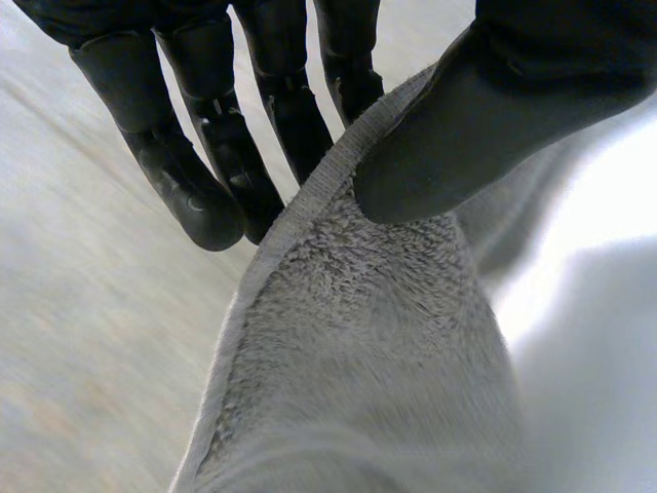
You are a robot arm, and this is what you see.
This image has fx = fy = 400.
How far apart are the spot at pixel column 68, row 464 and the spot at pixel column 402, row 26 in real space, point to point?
36.1in
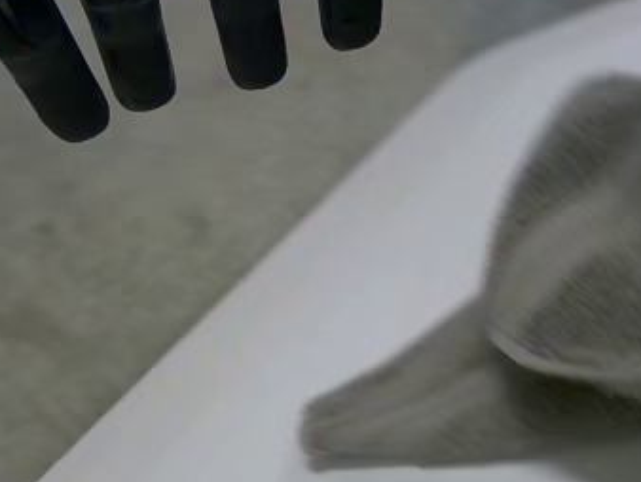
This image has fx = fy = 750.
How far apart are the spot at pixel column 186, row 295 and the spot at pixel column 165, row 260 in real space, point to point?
1.5in
